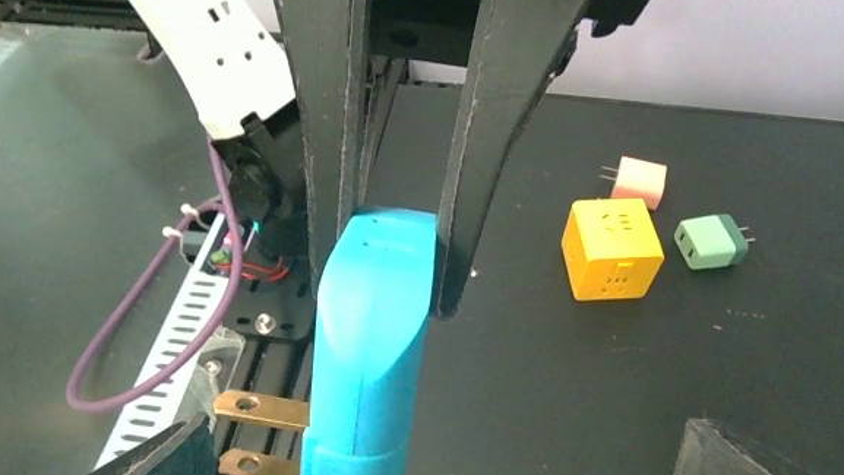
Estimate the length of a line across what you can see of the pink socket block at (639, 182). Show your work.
True span: about 4.1 cm
Opposite edges: (617, 176), (662, 188)
Apparent span = sqrt((662 - 617)^2 + (188 - 176)^2) = 47 px
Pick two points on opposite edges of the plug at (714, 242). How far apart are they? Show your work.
True span: about 4.6 cm
Opposite edges: (710, 215), (719, 267)
Apparent span = sqrt((719 - 710)^2 + (267 - 215)^2) = 53 px
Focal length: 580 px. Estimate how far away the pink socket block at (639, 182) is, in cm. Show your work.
Depth = focal length * true span / apparent span = 580 * 4.1 / 47 = 50.6 cm
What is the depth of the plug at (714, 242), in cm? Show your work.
Depth = focal length * true span / apparent span = 580 * 4.6 / 53 = 50.3 cm
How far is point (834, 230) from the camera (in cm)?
52.0
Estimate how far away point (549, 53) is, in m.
0.102
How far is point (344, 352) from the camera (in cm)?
8.0
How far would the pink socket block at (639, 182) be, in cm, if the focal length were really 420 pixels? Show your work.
Depth = focal length * true span / apparent span = 420 * 4.1 / 47 = 36.6 cm
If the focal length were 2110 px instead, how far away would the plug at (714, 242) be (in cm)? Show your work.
Depth = focal length * true span / apparent span = 2110 * 4.6 / 53 = 183.1 cm
